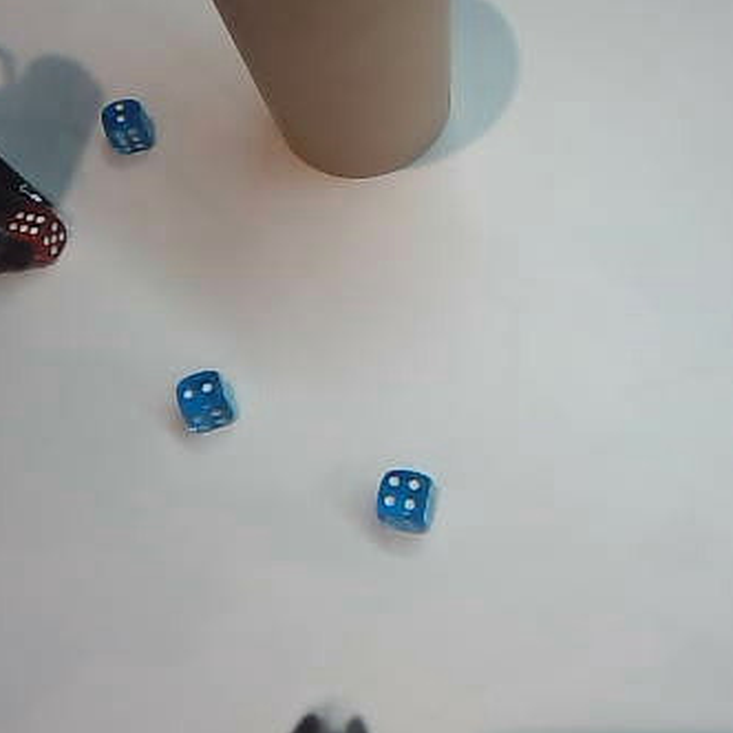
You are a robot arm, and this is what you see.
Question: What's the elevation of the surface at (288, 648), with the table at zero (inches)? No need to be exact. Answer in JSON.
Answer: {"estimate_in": 0}

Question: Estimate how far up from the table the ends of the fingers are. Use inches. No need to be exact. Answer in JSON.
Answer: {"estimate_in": 5}

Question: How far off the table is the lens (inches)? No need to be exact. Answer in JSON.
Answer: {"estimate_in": 9}

